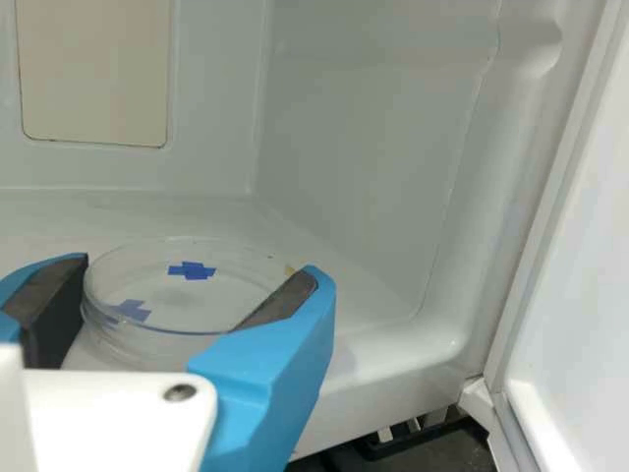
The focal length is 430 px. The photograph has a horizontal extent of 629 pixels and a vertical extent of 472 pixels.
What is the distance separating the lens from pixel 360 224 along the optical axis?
27.6cm

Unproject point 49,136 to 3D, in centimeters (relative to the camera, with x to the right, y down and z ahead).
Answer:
(-20.6, -7.7, 33.3)

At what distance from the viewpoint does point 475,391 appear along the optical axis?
0.731 ft

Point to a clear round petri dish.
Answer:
(218,314)

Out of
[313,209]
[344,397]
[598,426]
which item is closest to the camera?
[598,426]

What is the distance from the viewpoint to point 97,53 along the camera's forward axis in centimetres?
32.8

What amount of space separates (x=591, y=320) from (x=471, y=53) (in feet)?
0.417

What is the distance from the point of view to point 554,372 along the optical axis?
0.537ft

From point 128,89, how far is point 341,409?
11.72 inches

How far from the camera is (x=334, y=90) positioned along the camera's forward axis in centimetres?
29.6

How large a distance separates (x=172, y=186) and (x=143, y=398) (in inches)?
13.54

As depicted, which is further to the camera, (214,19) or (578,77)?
(214,19)

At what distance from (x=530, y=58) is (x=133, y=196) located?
30.7 centimetres

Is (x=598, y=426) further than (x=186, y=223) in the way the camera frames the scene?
No

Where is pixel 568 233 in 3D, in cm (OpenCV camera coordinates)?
(9.2, -0.1, 15.9)

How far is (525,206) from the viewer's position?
193 mm

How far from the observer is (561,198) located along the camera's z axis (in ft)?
0.549

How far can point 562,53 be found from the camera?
0.569ft
